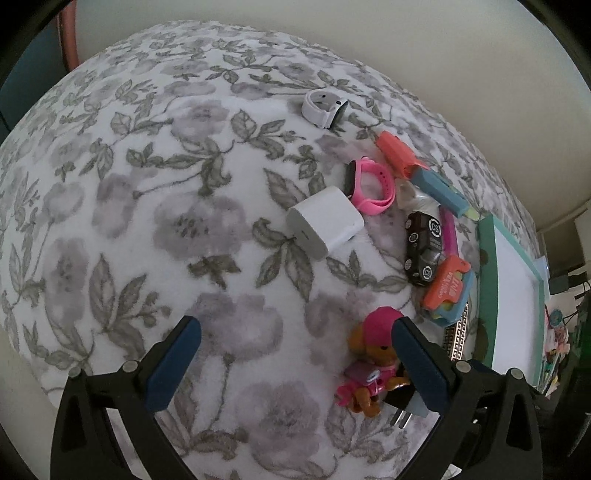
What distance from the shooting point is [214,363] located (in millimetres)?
128

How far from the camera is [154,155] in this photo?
16.2 centimetres

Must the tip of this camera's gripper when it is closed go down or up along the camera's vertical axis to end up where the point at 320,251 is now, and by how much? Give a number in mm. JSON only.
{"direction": "up", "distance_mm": 36}

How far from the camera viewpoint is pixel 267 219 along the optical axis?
0.17 meters

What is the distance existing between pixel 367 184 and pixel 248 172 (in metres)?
0.12

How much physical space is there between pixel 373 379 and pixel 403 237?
136 mm

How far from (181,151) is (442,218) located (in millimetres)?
287

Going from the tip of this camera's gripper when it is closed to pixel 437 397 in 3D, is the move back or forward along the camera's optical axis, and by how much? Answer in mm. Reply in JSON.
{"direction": "back", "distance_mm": 71}

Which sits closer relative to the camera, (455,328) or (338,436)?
(338,436)

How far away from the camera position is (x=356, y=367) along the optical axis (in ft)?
0.46

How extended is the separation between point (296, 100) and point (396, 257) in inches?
8.43

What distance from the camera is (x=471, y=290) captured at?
0.694ft

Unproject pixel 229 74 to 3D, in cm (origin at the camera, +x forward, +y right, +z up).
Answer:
(22.5, -8.8, 24.2)

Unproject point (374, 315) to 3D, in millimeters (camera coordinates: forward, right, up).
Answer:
(141, 53, -41)

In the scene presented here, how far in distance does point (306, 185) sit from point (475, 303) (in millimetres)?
244

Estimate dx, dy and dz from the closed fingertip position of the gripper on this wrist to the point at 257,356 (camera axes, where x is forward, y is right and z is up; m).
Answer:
(0.007, -0.024, -0.032)

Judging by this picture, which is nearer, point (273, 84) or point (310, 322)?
point (310, 322)

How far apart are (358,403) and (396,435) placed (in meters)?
0.08

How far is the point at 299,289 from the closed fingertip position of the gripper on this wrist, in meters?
0.03

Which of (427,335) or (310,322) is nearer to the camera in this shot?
(310,322)

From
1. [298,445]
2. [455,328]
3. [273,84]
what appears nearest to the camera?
[298,445]

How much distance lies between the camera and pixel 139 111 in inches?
6.81

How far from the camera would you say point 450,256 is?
189mm

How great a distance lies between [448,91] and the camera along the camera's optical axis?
32.0 cm

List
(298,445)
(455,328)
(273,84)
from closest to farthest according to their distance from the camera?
1. (298,445)
2. (455,328)
3. (273,84)

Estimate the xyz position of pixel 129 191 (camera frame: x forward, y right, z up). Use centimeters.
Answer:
(14.7, -13.7, 5.2)

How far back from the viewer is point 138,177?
152 millimetres
